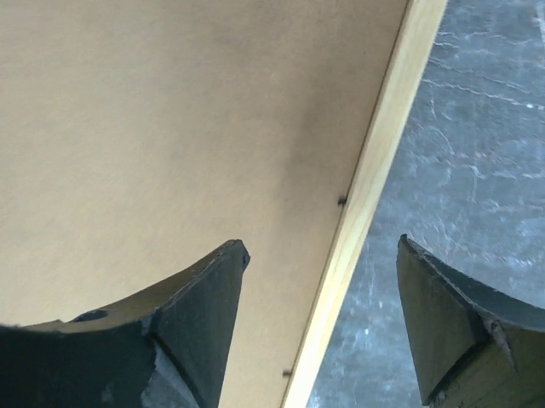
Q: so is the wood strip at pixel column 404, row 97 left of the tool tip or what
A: nope
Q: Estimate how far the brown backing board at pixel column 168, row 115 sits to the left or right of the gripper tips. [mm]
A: left: 72
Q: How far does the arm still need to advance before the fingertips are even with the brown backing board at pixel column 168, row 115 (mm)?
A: 62
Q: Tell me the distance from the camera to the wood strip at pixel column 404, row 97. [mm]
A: 186
